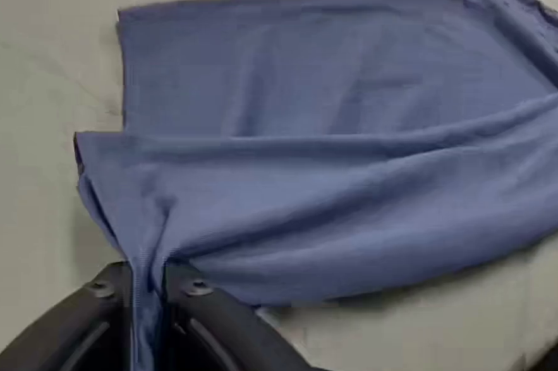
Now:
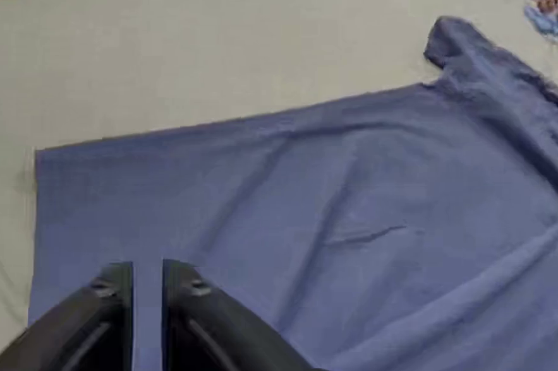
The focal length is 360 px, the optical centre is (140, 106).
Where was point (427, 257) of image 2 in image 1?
[443, 107]
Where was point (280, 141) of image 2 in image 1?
[319, 15]
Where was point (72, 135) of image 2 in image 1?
[138, 9]
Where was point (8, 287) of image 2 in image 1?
[97, 118]
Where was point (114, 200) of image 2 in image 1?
[185, 51]
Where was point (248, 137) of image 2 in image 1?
[292, 11]
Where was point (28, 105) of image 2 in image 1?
out of view
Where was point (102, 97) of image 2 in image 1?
out of view
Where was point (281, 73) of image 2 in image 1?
out of view
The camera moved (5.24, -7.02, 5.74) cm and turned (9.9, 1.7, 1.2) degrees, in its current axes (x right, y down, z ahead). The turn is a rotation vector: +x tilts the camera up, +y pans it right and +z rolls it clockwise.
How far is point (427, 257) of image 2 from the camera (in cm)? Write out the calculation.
In image 1: (443, 107)
Lens distortion: too large to triangulate
Depth by eye ≈ 18.8 cm
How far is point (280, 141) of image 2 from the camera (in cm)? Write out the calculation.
In image 1: (319, 15)
Lens distortion: too large to triangulate
Depth by eye ≈ 30.4 cm
